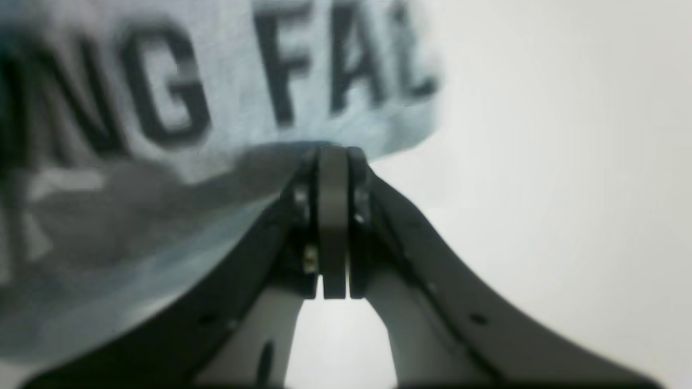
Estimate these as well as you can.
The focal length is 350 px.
<question>Is it the case that the surface at (569, 31) lies farther from the camera than the surface at (221, 303)?</question>
<answer>Yes.</answer>
<question>What's the z-distance of the surface at (597, 32) from the camera (millimeters)? Reply in plain English.</question>
<answer>The surface at (597, 32) sits 185 mm from the camera.</answer>
<question>is the surface at (478, 330) behind the surface at (599, 26) depth-wise</question>
<answer>No.</answer>
<question>How much distance separates the camera from the surface at (554, 20) (millimeters)? Reply in plain English.</question>
<answer>From the viewpoint of this photo, the surface at (554, 20) is 175 mm away.</answer>
<question>What distance is the surface at (304, 183) from the camera at (millimeters)? Reply in plain English.</question>
<answer>The depth at the surface at (304, 183) is 99 mm.</answer>
<question>I'd like to know the distance between the surface at (599, 26) and the surface at (304, 183). I need it in millimeters. Reply in plain English.</question>
<answer>As the crow flies, the surface at (599, 26) to the surface at (304, 183) is 193 mm.</answer>
